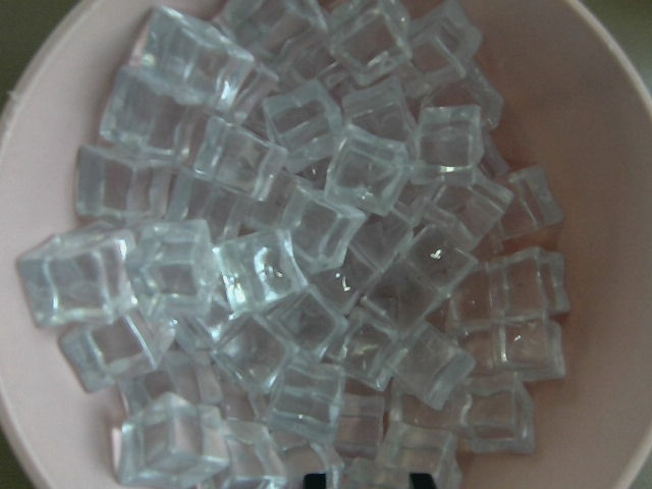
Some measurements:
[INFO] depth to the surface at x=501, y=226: 19 centimeters
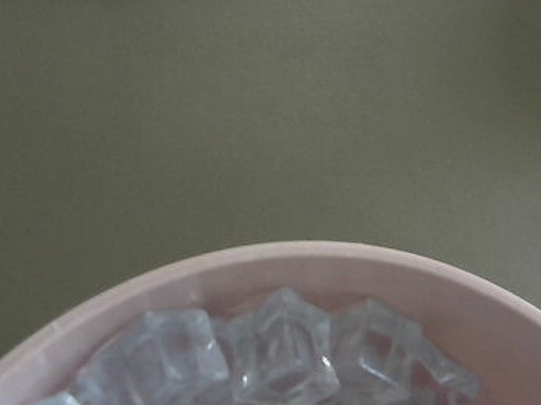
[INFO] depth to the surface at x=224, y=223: 25 centimeters
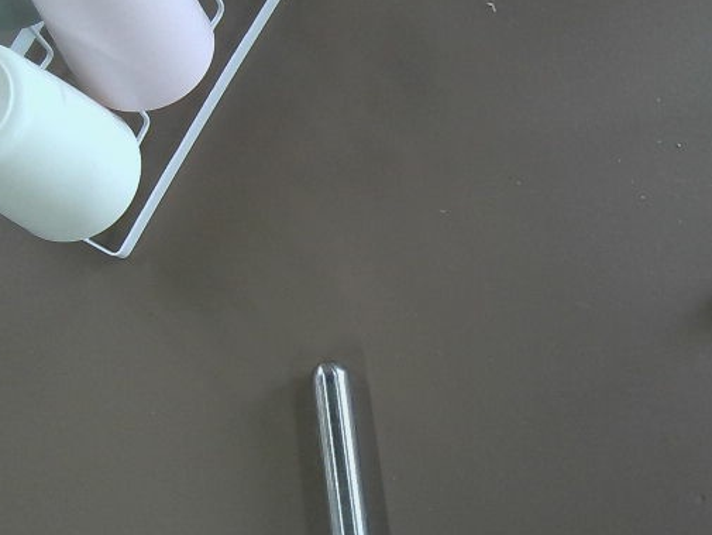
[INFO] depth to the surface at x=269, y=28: 43 centimeters
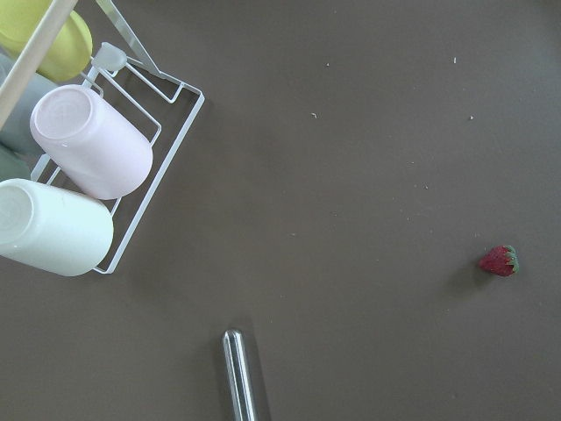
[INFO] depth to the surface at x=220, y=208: 46 centimeters
